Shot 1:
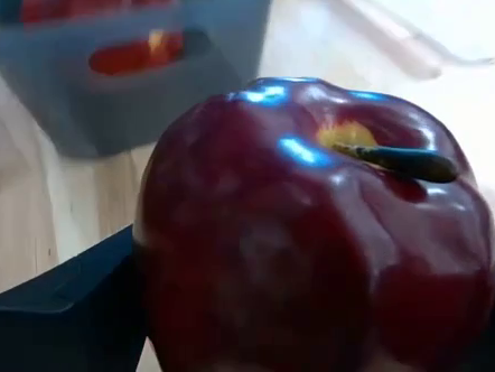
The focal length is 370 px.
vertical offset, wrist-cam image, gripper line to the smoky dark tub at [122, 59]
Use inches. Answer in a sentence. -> Jog 1.8 inches up.
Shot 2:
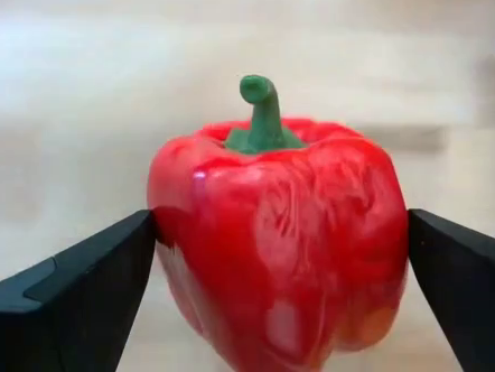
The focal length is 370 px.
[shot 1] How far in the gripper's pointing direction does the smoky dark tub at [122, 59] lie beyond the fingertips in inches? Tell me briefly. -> Around 2.8 inches forward.
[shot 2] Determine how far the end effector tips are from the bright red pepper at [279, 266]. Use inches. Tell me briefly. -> Something like 1.1 inches.
